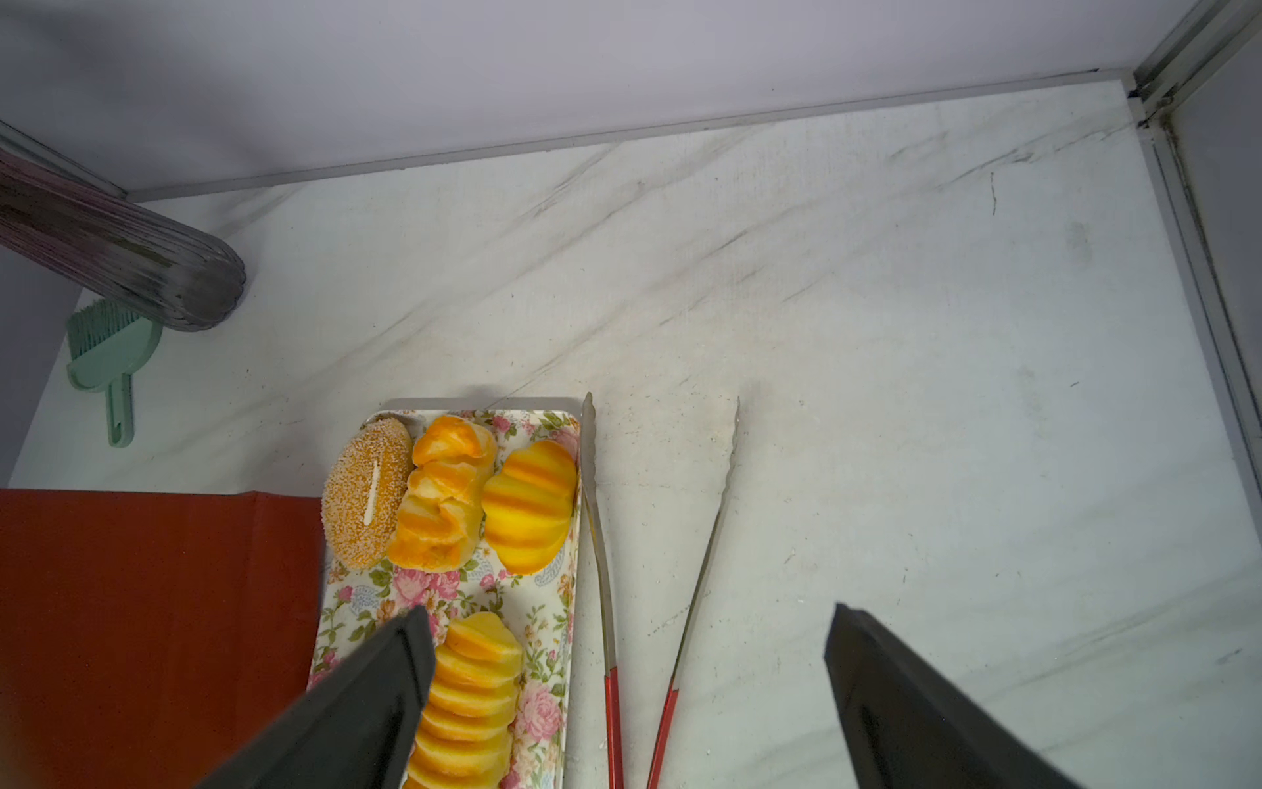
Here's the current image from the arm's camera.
Can I get the width of the bread at <365, 486>? (Unit: inches) Return JSON.
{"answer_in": 2.3}
If I drew a straight line from the bread at <365, 486> to the green brush at <112, 335>, how long would it be? (Unit: inches) Return JSON.
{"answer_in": 17.8}
Work out which of the bread at <365, 486> and the green brush at <112, 335> is closer to the camera. Return JSON.
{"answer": "bread"}
